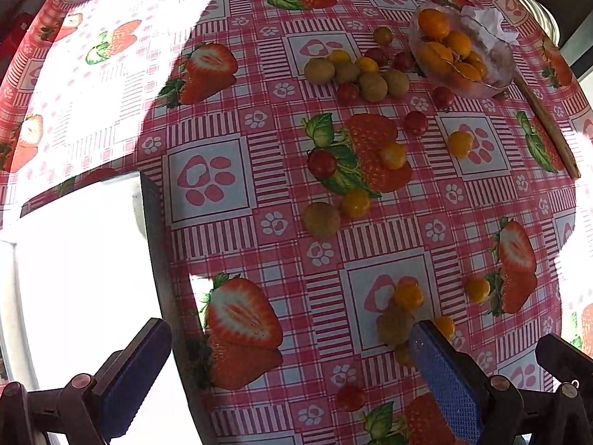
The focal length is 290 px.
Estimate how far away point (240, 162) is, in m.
0.223
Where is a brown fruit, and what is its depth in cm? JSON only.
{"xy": [372, 85], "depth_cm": 21.3}
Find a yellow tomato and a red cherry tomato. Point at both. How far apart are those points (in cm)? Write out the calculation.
Yellow tomato: at (356, 203), depth: about 19.8 cm
Red cherry tomato: at (321, 163), depth: about 20.6 cm
Gap across the image: about 3.9 cm
Depth gap = 20.6 - 19.8 = 0.8 cm
Distance = sqrt(gap across the image^2 + depth gap^2) = sqrt(3.9^2 + 0.8^2) = 4.0 cm
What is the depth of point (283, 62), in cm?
24.2
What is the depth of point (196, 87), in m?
0.237
